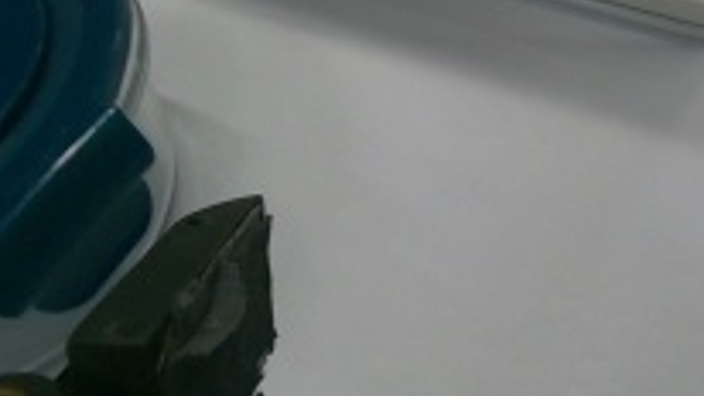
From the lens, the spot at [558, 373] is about 183 mm away.
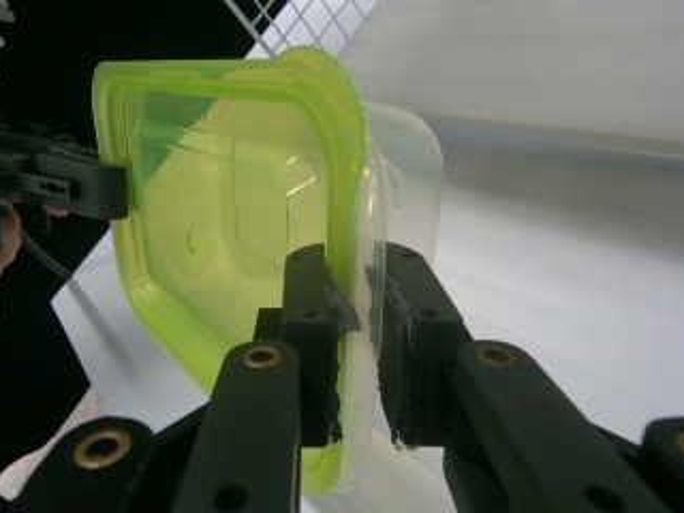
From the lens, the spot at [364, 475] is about 220 mm away.
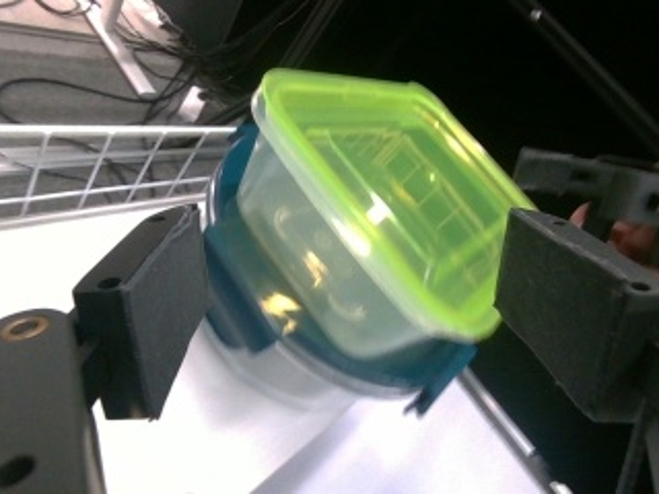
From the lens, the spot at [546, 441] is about 644 mm away.
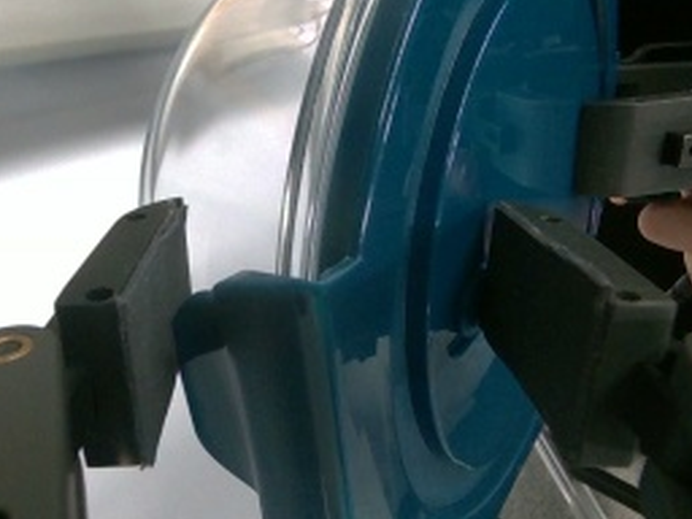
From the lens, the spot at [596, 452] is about 88 mm away.
